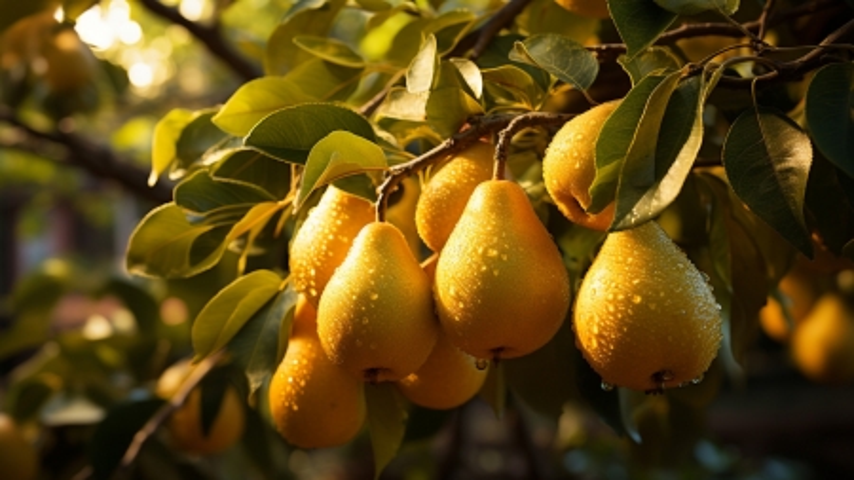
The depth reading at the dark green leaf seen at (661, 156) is 693 millimeters.
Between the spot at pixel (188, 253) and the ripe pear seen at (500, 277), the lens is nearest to the ripe pear seen at (500, 277).
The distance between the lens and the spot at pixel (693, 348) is 715 millimeters.
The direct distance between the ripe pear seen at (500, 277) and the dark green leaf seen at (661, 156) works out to 102 millimeters.
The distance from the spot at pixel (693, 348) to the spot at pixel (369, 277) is 171 millimeters.
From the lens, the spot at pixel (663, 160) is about 692 millimeters away.
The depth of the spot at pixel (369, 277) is 741 millimeters.
